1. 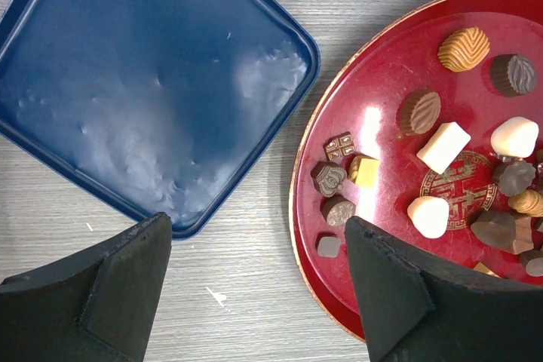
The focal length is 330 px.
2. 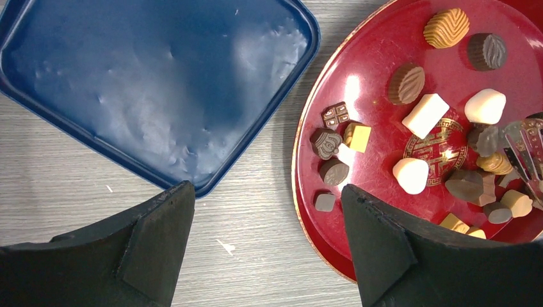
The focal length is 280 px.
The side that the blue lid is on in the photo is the left.
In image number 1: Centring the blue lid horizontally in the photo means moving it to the right.
